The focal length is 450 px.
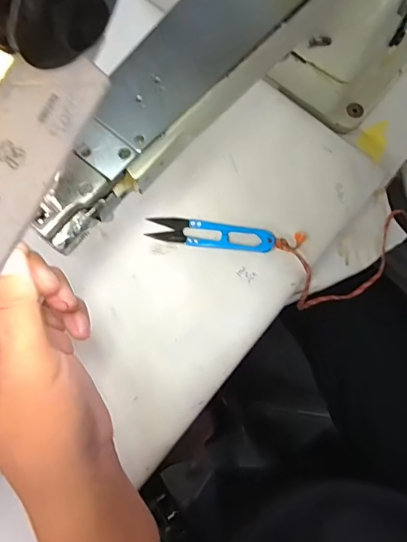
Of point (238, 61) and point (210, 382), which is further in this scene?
point (210, 382)

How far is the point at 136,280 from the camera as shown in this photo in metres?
0.362

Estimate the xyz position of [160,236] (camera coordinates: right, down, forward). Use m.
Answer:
(-0.035, -0.028, 0.367)

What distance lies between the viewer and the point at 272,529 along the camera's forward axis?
1.590ft

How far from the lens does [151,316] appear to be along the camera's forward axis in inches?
14.12

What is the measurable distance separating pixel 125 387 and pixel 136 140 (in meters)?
0.191

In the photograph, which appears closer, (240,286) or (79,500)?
(79,500)

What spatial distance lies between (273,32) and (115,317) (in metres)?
0.231

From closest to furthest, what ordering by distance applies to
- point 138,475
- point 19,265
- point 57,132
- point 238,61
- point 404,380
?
point 57,132, point 19,265, point 238,61, point 138,475, point 404,380

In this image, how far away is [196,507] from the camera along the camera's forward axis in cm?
30.5

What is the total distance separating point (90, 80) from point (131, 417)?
0.896ft

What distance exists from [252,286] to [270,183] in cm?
9.0

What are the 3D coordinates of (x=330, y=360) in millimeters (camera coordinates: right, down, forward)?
(145, 101, 525)

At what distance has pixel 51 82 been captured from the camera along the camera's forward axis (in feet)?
0.371

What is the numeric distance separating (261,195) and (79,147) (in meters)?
0.182

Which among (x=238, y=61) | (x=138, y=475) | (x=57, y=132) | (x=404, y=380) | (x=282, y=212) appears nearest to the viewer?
(x=57, y=132)

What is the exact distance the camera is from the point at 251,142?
1.257ft

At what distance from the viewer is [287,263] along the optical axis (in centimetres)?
35.9

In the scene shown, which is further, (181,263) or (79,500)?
(181,263)

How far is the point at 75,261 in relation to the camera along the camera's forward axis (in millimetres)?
357

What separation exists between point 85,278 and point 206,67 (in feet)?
0.617

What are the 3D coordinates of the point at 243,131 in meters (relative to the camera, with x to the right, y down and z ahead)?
(0.035, -0.122, 0.385)

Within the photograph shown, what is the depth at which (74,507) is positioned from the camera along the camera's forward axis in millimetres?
232
